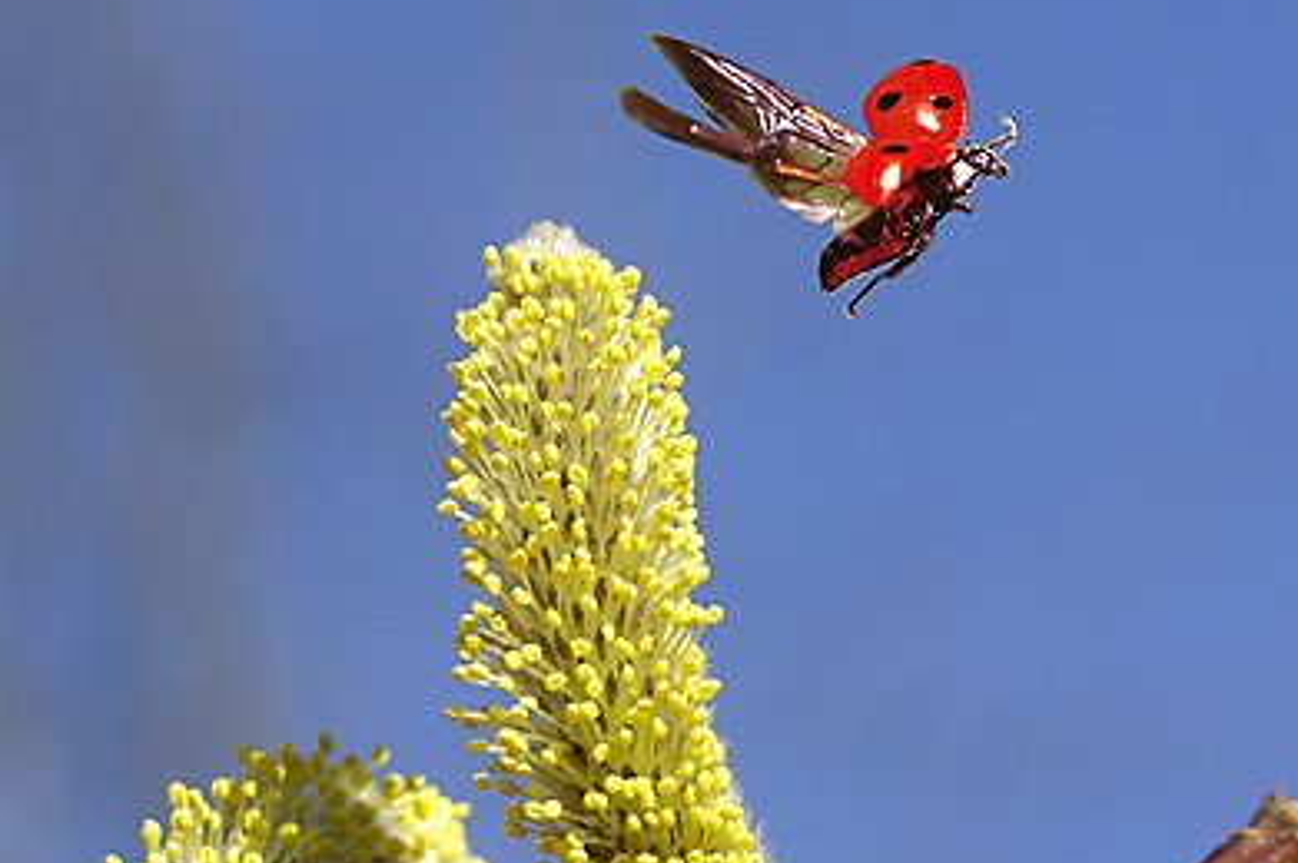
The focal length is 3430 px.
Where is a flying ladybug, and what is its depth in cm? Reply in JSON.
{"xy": [838, 157], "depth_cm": 11.9}
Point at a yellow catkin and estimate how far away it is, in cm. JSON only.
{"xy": [609, 652], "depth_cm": 15.0}
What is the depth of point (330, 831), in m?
0.169
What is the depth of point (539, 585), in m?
0.151
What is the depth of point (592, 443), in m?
0.150
